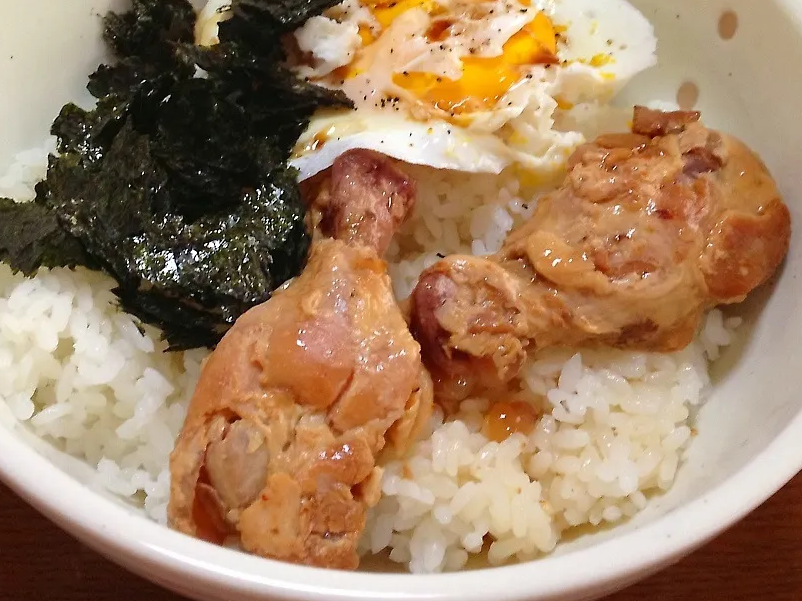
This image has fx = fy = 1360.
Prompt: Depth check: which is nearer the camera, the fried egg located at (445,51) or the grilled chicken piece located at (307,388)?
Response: The grilled chicken piece

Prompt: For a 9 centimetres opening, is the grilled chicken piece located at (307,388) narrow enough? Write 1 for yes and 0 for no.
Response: 1

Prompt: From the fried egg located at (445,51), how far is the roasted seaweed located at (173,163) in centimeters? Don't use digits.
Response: Six centimetres

